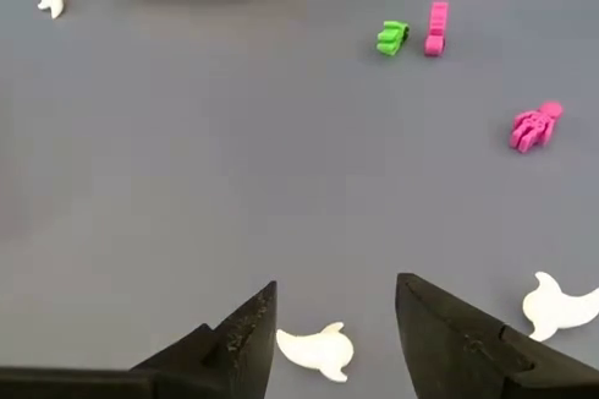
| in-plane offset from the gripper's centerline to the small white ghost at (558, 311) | right: 9 cm and down: 3 cm |
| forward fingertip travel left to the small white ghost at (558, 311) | 3 cm |
